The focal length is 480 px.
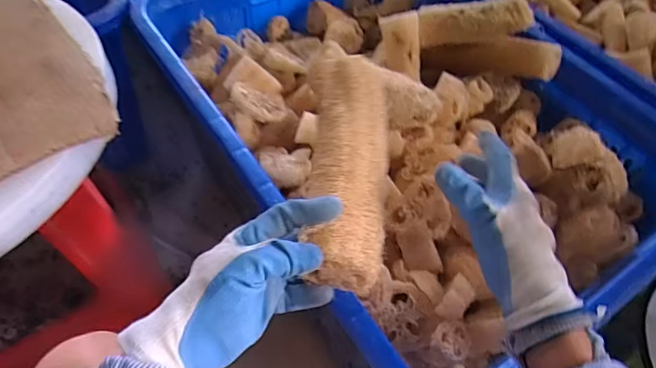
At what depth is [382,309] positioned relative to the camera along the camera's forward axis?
0.561m

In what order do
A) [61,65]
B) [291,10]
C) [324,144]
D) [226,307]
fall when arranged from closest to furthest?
[226,307] < [324,144] < [61,65] < [291,10]

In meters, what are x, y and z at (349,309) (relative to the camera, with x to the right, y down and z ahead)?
(0.022, 0.130, 0.492)

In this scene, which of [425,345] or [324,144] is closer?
[324,144]

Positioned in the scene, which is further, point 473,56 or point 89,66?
point 473,56

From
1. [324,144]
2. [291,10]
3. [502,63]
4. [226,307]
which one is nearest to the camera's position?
[226,307]

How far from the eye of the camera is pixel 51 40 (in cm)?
54.2

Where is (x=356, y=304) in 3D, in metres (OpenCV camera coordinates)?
(0.030, 0.126, 0.497)

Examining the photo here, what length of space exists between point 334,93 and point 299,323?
52.0 cm

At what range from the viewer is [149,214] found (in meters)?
1.029

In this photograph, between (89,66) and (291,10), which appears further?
(291,10)

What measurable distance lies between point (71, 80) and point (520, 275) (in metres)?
0.472

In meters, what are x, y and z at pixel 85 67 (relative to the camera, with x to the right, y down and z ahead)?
(-0.259, -0.125, 0.518)

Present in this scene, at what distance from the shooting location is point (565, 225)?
26.89 inches

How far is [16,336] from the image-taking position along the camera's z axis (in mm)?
862

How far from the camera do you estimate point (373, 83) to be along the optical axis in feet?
1.479

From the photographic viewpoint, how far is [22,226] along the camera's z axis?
17.48 inches

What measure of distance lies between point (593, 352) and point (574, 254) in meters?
0.356

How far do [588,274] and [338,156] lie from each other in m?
0.469

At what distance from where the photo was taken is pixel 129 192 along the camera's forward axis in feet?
3.430

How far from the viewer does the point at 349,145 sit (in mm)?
417

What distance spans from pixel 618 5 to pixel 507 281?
0.987 metres

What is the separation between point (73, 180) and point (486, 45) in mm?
675
